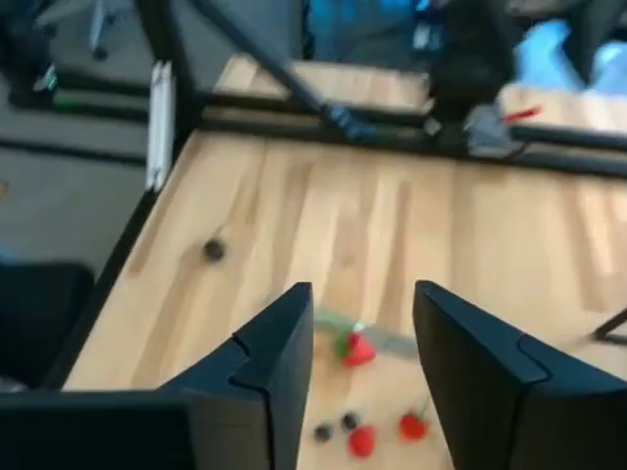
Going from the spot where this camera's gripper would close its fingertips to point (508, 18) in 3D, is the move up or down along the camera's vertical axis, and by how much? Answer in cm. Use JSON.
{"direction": "up", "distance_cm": 20.0}

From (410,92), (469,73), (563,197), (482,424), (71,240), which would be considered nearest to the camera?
(482,424)

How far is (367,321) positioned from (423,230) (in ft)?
0.46

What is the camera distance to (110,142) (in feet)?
5.95

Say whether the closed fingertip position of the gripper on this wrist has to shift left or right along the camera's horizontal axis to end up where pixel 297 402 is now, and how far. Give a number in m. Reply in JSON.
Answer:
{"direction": "left", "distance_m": 0.018}

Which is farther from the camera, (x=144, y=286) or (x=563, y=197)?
(x=563, y=197)

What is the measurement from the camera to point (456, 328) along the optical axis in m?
0.08

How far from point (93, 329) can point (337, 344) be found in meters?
0.25

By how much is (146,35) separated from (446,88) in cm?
36.0

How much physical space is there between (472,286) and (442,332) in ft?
1.32

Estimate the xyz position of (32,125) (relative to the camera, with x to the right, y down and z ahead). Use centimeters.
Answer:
(-121.6, -47.2, 188.3)

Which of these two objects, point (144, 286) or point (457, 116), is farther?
point (457, 116)

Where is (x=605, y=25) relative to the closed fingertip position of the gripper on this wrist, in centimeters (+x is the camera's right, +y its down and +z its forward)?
(20.1, -17.4, 19.5)

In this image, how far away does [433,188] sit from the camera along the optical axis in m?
0.55

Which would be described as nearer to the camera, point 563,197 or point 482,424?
point 482,424

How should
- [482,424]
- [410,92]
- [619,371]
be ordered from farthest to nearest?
[410,92] → [619,371] → [482,424]

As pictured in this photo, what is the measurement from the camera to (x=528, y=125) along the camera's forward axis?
1.931ft

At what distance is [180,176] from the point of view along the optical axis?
1.875ft

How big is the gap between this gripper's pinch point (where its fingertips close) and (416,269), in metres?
0.39

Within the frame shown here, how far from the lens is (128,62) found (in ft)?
6.83

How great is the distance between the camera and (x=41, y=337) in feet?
2.21

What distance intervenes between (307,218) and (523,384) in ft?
1.54

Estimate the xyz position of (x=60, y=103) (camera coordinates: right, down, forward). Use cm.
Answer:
(-37.5, -19.5, 64.6)

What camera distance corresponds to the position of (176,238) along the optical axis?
51.5cm

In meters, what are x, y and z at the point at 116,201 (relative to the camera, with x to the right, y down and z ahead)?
(-0.731, -0.124, 1.619)

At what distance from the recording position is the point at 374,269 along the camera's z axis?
48.3 cm

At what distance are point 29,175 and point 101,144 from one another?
29.0 centimetres
